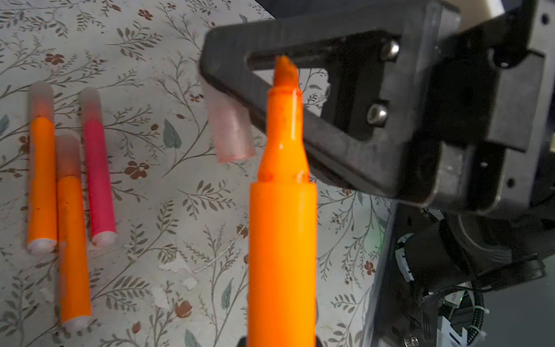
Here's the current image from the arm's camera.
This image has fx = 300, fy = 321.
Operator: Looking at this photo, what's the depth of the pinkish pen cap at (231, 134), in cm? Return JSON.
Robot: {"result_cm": 11.1}
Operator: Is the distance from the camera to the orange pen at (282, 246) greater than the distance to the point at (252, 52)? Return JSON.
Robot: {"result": false}
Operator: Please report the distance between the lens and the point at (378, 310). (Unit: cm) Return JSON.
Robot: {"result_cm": 30.4}
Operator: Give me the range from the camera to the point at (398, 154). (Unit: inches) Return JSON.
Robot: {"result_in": 4.1}
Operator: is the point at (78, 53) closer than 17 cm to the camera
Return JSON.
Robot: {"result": false}
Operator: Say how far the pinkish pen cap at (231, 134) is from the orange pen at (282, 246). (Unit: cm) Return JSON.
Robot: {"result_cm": 5.8}
